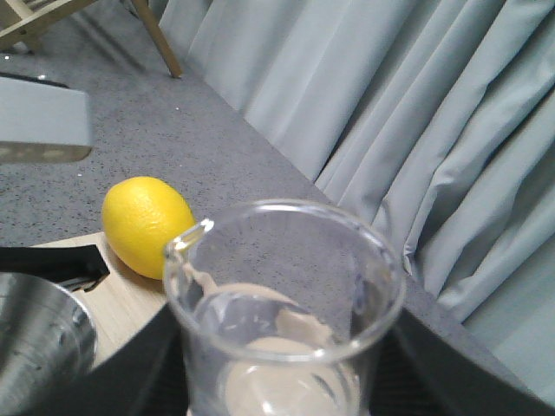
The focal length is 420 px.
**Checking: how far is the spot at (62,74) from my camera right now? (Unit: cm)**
Somewhere near 56.5 centimeters.

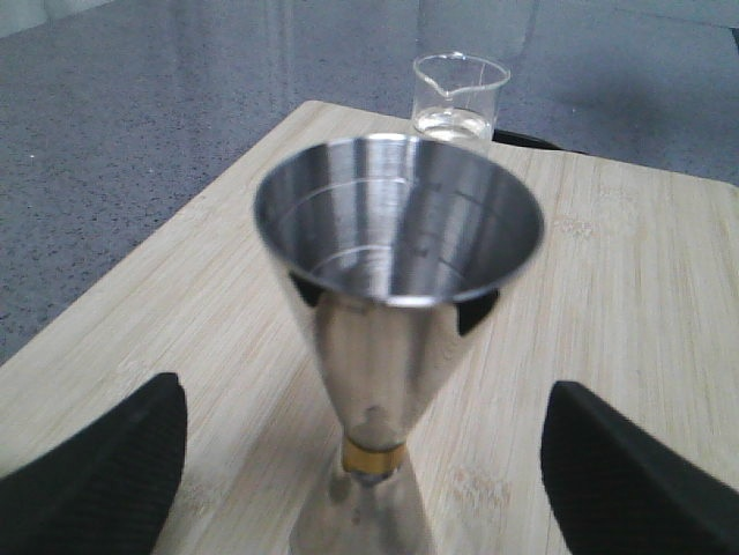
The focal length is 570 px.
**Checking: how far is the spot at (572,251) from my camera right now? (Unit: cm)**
Somewhere near 27.9 centimeters.

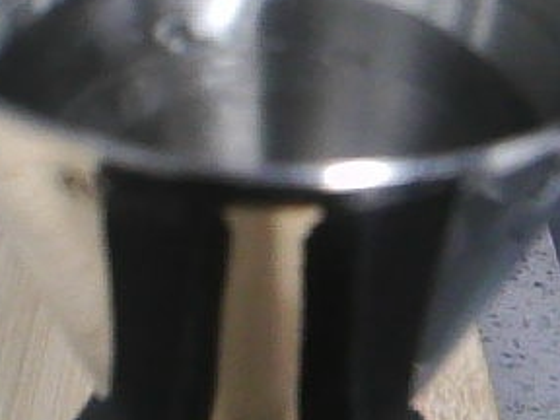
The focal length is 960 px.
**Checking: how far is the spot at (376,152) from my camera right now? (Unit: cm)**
Somewhere near 9.2 centimeters.

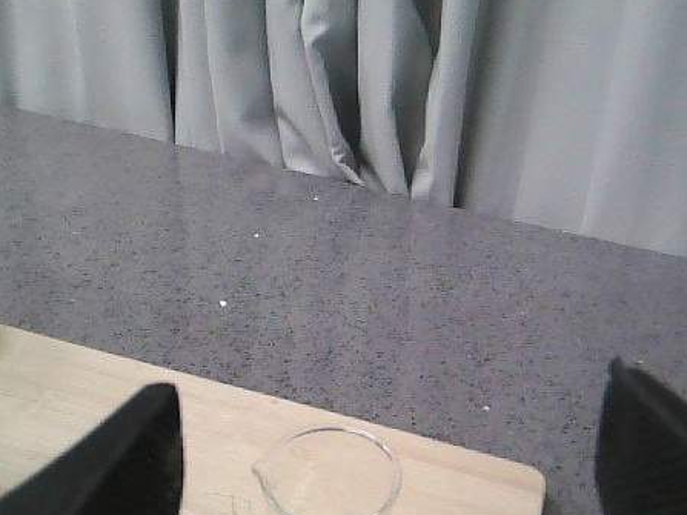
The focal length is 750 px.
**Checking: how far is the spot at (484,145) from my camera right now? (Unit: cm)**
Somewhere near 65.2 centimeters.

